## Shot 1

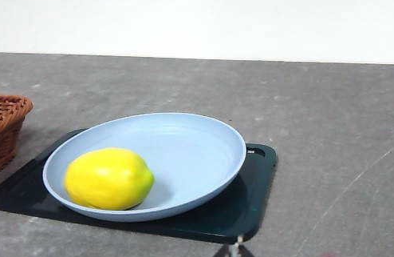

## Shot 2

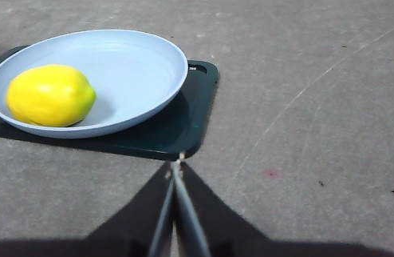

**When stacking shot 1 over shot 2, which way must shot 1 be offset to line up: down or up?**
up

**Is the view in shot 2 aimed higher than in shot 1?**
no

